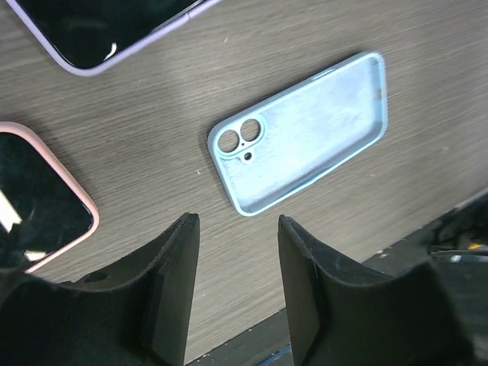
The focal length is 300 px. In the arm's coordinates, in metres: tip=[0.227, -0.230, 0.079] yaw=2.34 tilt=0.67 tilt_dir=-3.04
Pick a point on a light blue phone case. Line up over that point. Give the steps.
Light blue phone case: pixel (324, 120)
Where the gripper would land: (195, 179)
Gap right in the image ≈ 0.106 m
Gap up in the image ≈ 0.034 m
Image right, in the arm's axes = (cos(yaw), sin(yaw)) = (cos(2.34), sin(2.34)) = (-0.696, 0.718)
Image up, in the arm's axes = (-sin(yaw), cos(yaw)) = (-0.718, -0.696)
Move = gap right × image right + gap up × image up = 0.106 × (-0.696, 0.718) + 0.034 × (-0.718, -0.696) = (-0.098, 0.052) m
Target = tip + move = (0.227, -0.230) + (-0.098, 0.052) = (0.129, -0.178) m
Distance to move = √((-0.098)² + 0.052²) = 0.111 m
Already lined up (within 0.02 m)? 0.111 ≥ 0.02, so no
